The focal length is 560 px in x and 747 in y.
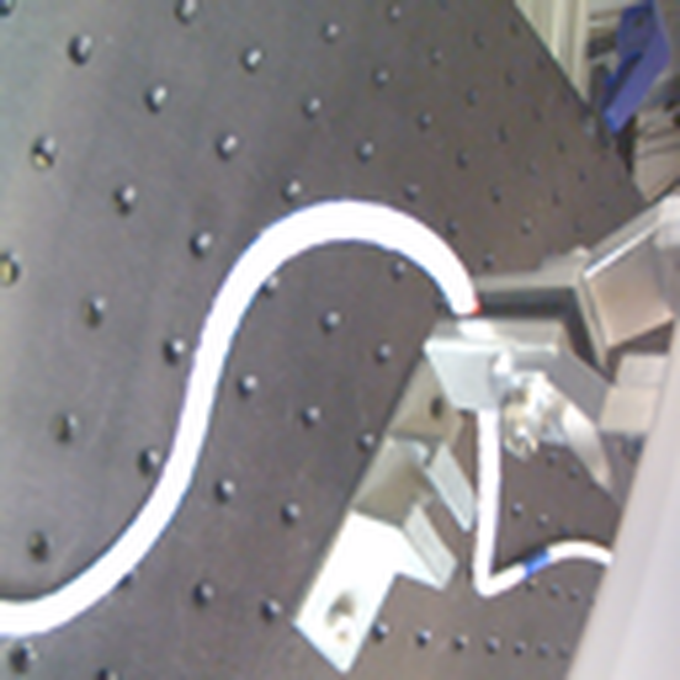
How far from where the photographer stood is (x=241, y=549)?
0.540 ft

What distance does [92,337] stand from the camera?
13.9 centimetres

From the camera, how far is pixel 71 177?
136 millimetres

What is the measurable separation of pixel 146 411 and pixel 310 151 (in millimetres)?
83

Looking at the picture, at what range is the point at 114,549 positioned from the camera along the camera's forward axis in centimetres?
13.7

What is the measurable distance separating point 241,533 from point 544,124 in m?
0.22

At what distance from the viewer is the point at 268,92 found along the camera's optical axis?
0.17m

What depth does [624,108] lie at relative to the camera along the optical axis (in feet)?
0.98

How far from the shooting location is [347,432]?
19.0cm

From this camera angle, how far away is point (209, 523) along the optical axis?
6.24 inches

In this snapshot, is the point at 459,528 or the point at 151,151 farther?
the point at 459,528

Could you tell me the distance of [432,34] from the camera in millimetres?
220

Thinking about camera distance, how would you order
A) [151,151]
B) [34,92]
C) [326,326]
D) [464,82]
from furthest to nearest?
[464,82] > [326,326] > [151,151] > [34,92]

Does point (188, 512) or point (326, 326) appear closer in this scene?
point (188, 512)

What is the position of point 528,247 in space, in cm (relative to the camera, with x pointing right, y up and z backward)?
(9.3, 3.3, -25.7)

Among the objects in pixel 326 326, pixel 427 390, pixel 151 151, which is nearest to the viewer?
pixel 151 151

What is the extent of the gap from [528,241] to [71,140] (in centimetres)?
20.4

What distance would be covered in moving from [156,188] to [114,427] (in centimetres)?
5.1

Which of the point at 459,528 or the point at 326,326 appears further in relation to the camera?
the point at 459,528

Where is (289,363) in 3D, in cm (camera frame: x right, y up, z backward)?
(-1.4, -0.6, -17.6)

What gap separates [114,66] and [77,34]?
1.3cm

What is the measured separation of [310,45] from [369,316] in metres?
0.07

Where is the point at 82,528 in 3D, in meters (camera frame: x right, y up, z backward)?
(-0.068, -0.038, -0.136)
